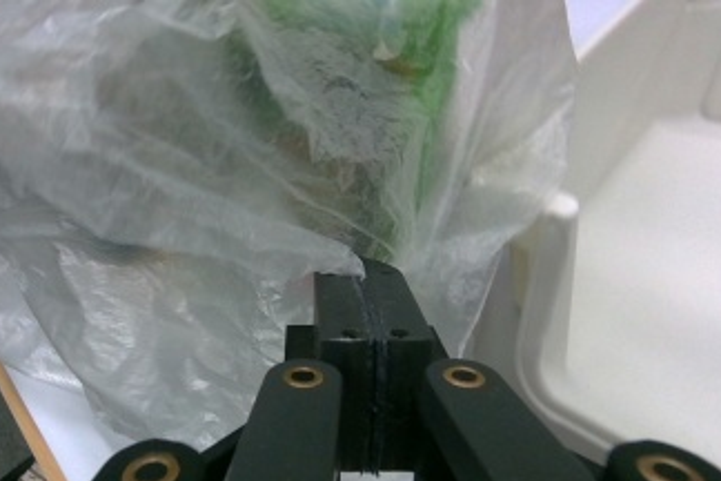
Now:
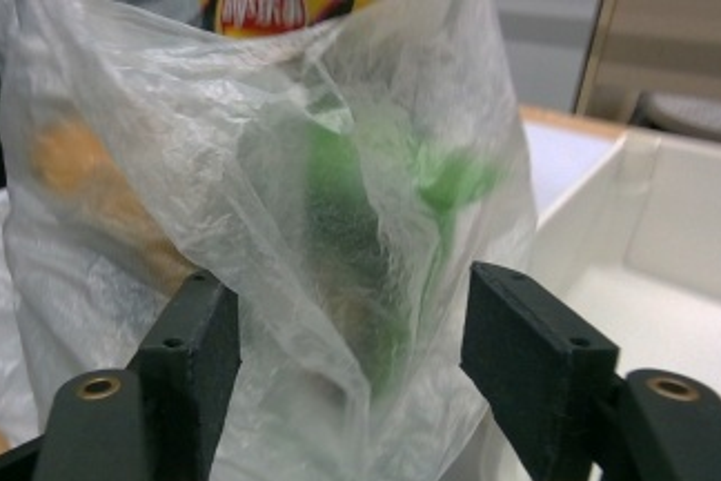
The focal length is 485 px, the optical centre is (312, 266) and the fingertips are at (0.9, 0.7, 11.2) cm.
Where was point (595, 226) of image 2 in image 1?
[661, 66]
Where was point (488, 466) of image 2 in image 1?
[525, 357]
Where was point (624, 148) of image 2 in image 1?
out of view
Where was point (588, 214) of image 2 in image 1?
[652, 48]
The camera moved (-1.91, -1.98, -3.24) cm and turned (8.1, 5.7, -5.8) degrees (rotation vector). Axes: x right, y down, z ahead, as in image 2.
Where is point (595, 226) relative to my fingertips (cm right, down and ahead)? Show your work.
In image 1: (661, 66)
Lens distortion: small
Corrected for the turn = (661, 66) rotated by (-8.1, -5.7, 5.8) degrees = (594, 182)
Disparity in y = 182 − 226 = -44 px
Pixels from centre = 182 − 266 = -84 px
Depth = (focal length × move down − pixels from centre × move ahead) / disparity = (485 × (-1.98) − (-84) × (-3.24)) / (-44) = (-960.3 − 272.16) / (-44) = -1232.46 / (-44) = 28.0 cm
Right of the camera = (x − centre x) × depth / focal length = (595 − 312) × 28.0 / 485 = 16.3 cm
Down from the camera = (y − centre y) × depth / focal length = (226 − 266) × 28.0 / 485 = -2.3 cm
Offset = (right, down, depth) − fingertips = (16.3, -2.3, 28.0) − (0.9, 0.7, 11.2) = (15.4, -3.0, 16.8) cm
Would closing now pinch that exact spot? no
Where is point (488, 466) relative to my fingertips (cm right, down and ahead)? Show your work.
In image 1: (525, 357)
Lens distortion: small
Corrected for the turn = (525, 357) rotated by (-8.1, -5.7, 5.8) degrees = (463, 445)
Disparity in x = 463 − 488 = -25 px
Pixels from centre = 463 − 312 = 151 px
Depth = (focal length × move right − pixels from centre × move ahead) / disparity = (485 × (-1.91) − 151 × (-3.24)) / (-25) = (-926.35 − (-489.24)) / (-25) = -437.11 / (-25) = 17.5 cm
Right of the camera = (x − centre x) × depth / focal length = (488 − 312) × 17.5 / 485 = 6.4 cm
Down from the camera = (y − centre y) × depth / focal length = (466 − 266) × 17.5 / 485 = 7.2 cm
Offset = (right, down, depth) − fingertips = (6.4, 7.2, 17.5) − (0.9, 0.7, 11.2) = (5.5, 6.5, 6.3) cm
Would closing now pinch that exact spot? no
